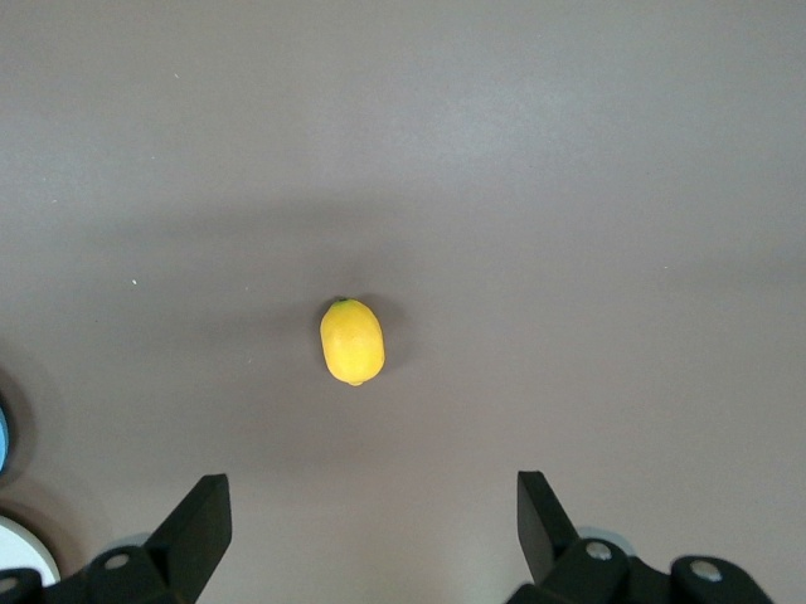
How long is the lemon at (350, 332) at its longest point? 8.9 centimeters
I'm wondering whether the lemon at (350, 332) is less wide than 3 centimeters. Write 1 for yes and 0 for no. 0
